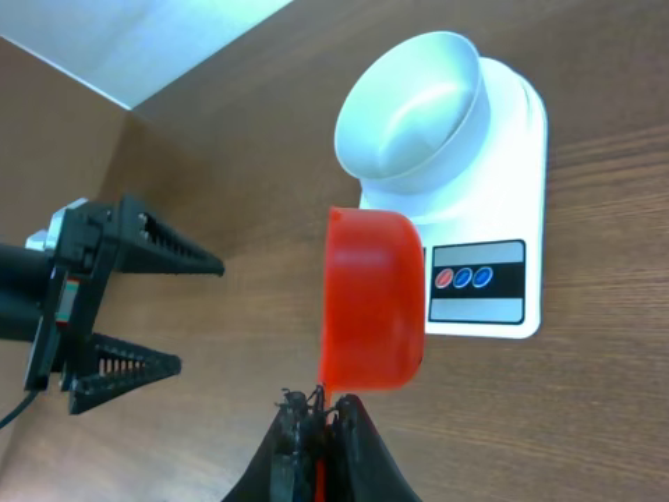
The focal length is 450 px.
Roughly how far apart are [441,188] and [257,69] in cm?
47.2

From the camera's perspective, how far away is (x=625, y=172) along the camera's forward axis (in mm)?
291

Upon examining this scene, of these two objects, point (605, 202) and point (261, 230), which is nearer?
point (605, 202)

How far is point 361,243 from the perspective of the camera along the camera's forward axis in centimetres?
9.8

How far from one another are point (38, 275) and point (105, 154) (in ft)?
2.704

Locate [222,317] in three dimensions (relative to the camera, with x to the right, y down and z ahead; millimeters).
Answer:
(-127, 75, 513)

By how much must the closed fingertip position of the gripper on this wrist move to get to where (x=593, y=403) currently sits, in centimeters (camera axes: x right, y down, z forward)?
(14.8, 5.2, 16.2)

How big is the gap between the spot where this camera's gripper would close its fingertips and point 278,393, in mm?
339

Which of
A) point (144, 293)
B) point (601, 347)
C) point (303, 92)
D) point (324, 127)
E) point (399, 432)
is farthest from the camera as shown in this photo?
point (144, 293)

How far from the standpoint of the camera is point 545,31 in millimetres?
371

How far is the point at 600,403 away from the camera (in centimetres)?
25.5

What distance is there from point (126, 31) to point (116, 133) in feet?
0.861

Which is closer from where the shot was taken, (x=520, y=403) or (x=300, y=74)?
(x=520, y=403)

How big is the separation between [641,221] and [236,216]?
431 millimetres

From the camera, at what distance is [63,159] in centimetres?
91.0

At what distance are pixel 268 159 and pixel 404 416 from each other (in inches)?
14.35

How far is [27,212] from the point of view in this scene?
2.783ft

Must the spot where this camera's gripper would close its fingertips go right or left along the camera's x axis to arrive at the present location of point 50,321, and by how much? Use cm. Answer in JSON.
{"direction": "left", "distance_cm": 15.8}

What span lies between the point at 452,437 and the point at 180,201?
53.8cm

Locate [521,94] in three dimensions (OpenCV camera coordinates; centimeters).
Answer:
(13.2, -11.1, 31.8)

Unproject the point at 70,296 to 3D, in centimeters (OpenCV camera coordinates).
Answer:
(-14.9, 2.5, 25.2)

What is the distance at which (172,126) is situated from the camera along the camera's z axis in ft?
2.715

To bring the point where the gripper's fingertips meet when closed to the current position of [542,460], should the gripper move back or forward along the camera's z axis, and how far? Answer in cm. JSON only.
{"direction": "forward", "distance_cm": 16.8}

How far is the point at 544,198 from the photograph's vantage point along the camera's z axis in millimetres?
316

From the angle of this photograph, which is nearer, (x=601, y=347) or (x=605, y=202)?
(x=601, y=347)

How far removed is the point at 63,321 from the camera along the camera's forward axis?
10.04 inches

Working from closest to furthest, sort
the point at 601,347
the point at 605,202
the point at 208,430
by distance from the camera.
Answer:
the point at 601,347
the point at 605,202
the point at 208,430
